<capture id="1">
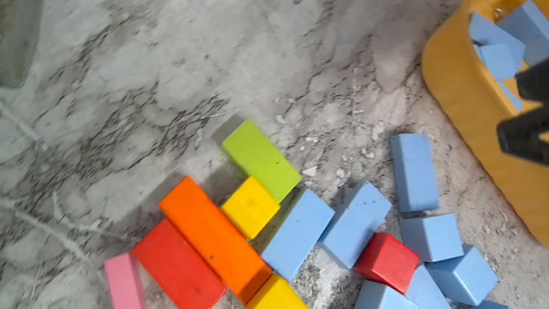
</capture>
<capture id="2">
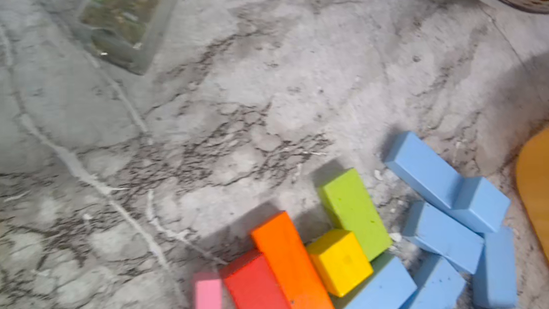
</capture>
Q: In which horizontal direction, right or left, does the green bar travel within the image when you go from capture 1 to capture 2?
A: right
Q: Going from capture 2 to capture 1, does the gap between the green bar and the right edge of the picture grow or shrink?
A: grow
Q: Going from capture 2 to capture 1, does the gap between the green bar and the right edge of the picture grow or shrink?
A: grow
